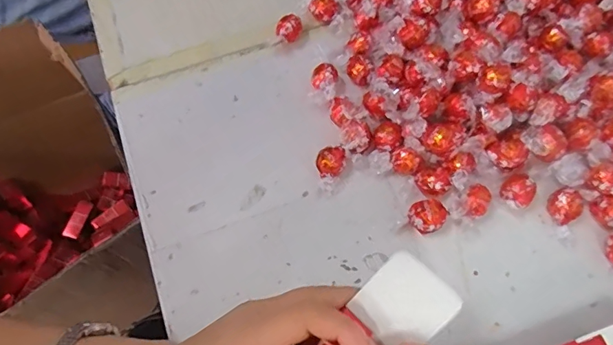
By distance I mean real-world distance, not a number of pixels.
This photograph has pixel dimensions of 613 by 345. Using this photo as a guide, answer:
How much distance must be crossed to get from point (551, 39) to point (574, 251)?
0.205 metres

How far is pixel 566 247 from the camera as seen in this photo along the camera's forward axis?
400 millimetres

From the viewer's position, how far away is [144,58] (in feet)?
1.678

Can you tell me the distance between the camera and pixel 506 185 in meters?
0.411

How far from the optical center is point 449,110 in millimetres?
427

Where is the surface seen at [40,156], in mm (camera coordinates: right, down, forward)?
(-610, -37, 1036)

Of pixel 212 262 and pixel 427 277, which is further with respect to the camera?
pixel 212 262

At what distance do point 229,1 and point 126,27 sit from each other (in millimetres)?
124

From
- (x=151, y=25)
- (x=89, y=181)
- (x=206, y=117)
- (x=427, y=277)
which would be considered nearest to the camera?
(x=427, y=277)

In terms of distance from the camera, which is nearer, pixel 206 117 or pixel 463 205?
pixel 463 205

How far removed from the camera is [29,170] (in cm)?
104.2

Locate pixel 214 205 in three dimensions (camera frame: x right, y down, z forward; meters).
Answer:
(-0.089, 0.032, 0.433)

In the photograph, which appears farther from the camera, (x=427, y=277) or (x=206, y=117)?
(x=206, y=117)

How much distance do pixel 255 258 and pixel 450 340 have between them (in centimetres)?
18.0

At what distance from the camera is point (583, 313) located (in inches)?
14.97

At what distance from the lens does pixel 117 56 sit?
1.678ft

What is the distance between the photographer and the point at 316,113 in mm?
464

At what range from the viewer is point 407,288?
0.247 m

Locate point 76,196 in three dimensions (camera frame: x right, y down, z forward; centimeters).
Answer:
(-58.8, 6.3, 115.3)

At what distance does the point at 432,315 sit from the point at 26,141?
3.383 feet

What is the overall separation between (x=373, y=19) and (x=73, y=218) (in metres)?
0.907

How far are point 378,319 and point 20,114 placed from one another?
3.158 ft

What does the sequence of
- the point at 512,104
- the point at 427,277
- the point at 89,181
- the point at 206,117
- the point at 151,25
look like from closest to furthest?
the point at 427,277 → the point at 512,104 → the point at 206,117 → the point at 151,25 → the point at 89,181
